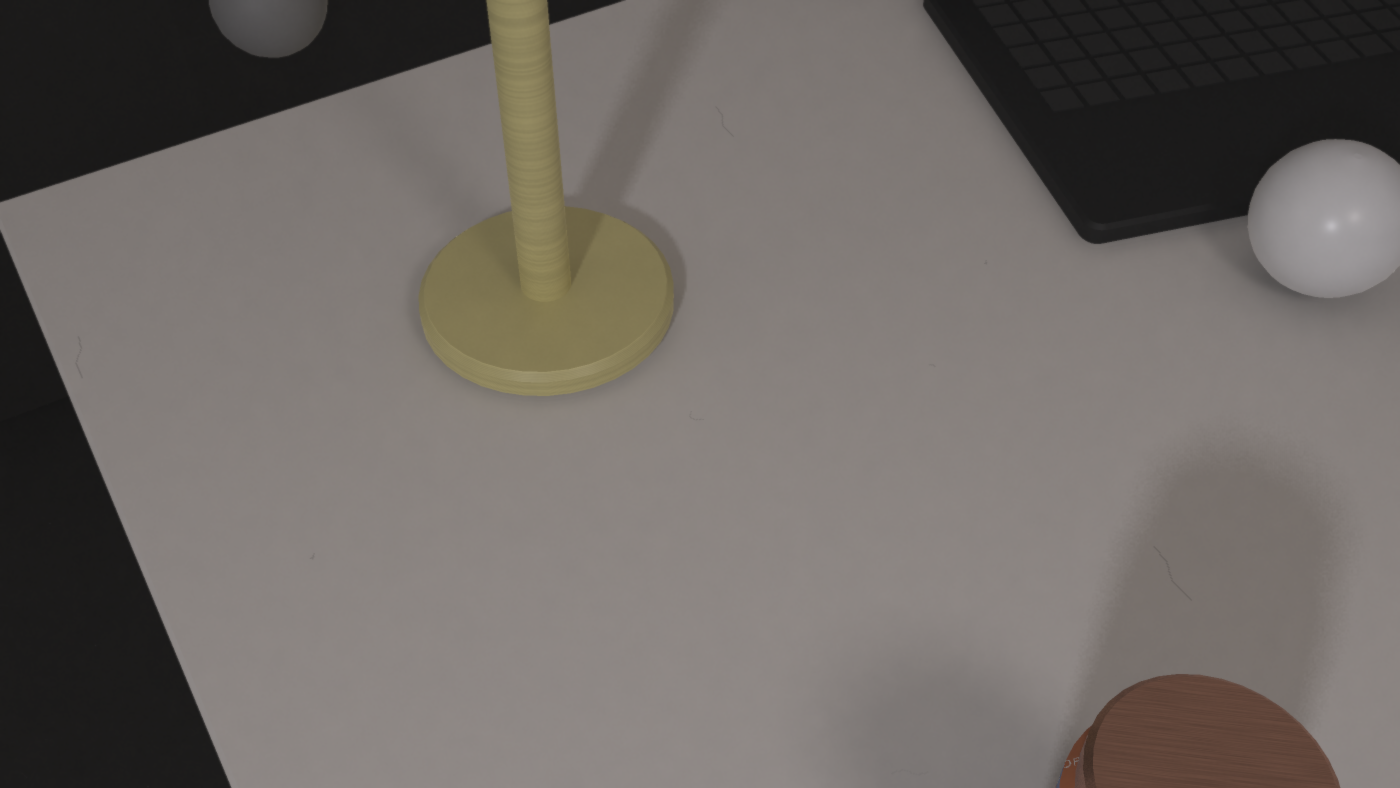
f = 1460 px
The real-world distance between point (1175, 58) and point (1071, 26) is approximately 55 mm.
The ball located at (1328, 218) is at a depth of 591 mm.
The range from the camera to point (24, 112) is 1320 mm.
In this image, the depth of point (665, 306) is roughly 613 mm.
